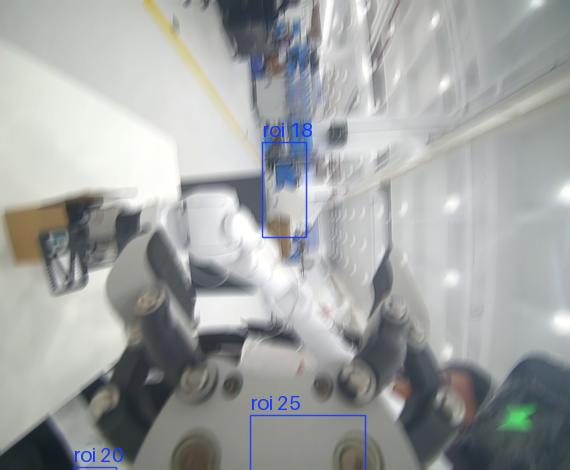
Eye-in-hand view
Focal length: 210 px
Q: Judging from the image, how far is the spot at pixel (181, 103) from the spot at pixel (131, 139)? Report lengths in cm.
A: 192 centimetres
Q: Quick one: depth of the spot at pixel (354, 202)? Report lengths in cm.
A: 723 centimetres
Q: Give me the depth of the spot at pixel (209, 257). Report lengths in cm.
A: 31 centimetres
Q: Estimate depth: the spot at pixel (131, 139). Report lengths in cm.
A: 54 centimetres
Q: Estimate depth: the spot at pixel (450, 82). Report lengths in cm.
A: 353 centimetres
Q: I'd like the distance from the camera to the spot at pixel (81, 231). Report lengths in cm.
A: 29 centimetres
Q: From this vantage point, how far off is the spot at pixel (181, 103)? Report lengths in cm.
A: 204 centimetres
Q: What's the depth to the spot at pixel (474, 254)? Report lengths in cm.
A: 351 centimetres
